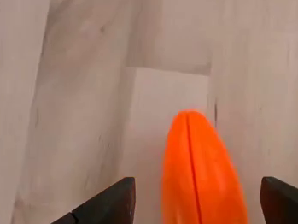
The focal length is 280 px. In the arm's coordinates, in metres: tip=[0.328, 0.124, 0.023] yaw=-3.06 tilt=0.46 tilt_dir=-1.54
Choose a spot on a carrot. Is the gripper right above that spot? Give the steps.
Carrot: pixel (206, 197)
Where the gripper would land: (201, 187)
Error right in the image ≈ 0.003 m
Error up in the image ≈ -0.005 m
Image right, in the arm's axes = (cos(yaw), sin(yaw)) = (cos(-3.06), sin(-3.06)) = (-0.997, -0.082)
Image up, in the arm's axes = (-sin(yaw), cos(yaw)) = (0.082, -0.997)
Move = error right * image right + error up * image up = 0.003 * (-0.997, -0.082) + (-0.005) * (0.082, -0.997) = (-0.003, 0.005) m
Target = tip + move = (0.328, 0.124) + (-0.003, 0.005) = (0.325, 0.129) m
Distance to move = sqrt((-0.003)^2 + 0.005^2) = 0.006 m
Lined up (within 0.02 m)? 0.006 < 0.02, so yes
